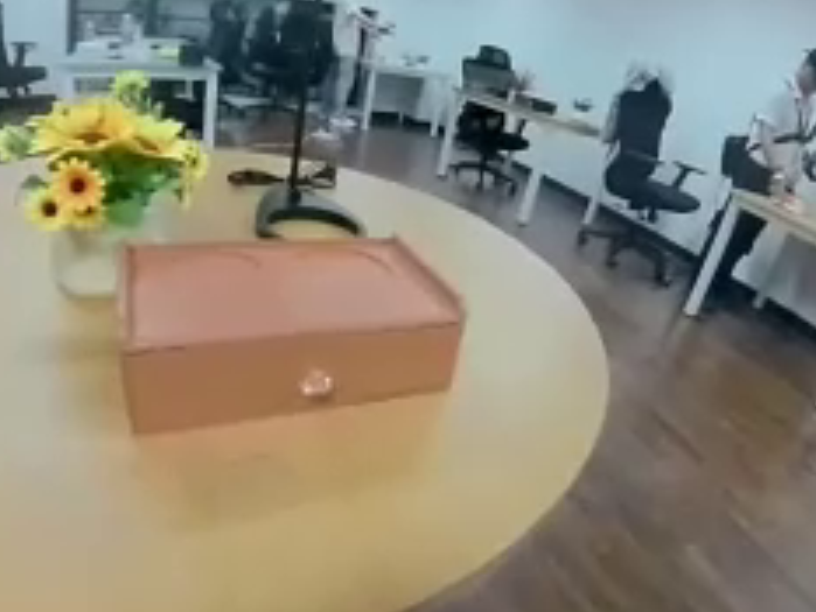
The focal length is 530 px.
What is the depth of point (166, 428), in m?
0.318
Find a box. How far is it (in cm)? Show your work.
Location: (285, 333)
Edge pixels: (120, 340), (462, 324)
Size in pixels = √((462 - 120)² + (340 - 324)²) = 342 px
Physical size ≈ 23.1 cm
Distance = focal length × physical size / size in pixels = 530 × 23.1 / 342 = 35.8 cm
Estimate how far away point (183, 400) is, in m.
0.313
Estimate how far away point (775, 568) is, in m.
1.336
